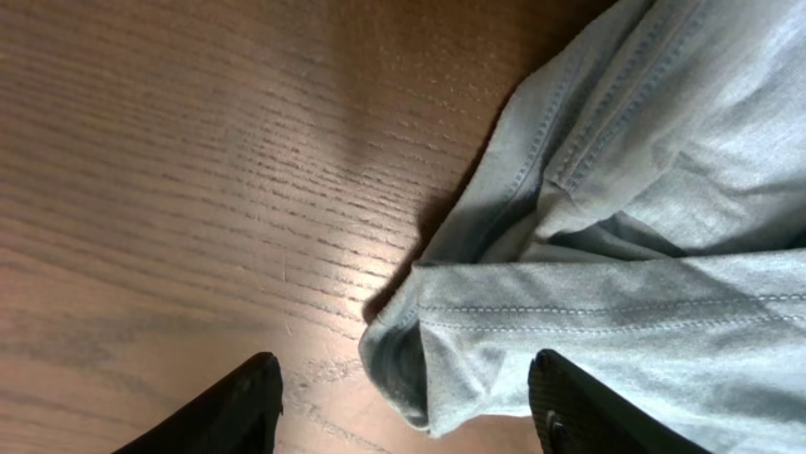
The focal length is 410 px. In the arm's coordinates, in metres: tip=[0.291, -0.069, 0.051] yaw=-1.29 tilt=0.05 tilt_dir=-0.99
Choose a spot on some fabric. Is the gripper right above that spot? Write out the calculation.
Fabric: at (613, 256)
Going straight down, the gripper lands at: (397, 244)
Error right in the picture ≈ 0.073 m
Error up in the picture ≈ 0.005 m (measured parallel to the ground, though from here the point appears below the landing spot)
Picture right, in the arm's axes = (cos(yaw), sin(yaw)) = (cos(-1.29), sin(-1.29)) = (0.277, -0.961)
Picture up, in the arm's axes = (-sin(yaw), cos(yaw)) = (0.961, 0.277)
Move = error right * picture right + error up * picture up = 0.073 * (0.277, -0.961) + 0.005 * (0.961, 0.277) = (0.025, -0.069) m
Target = tip + move = (0.291, -0.069) + (0.025, -0.069) = (0.316, -0.138) m
Distance to move = sqrt(0.025^2 + (-0.069)^2) = 0.073 m
Lined up (within 0.02 m)? 0.073 >= 0.02, so no
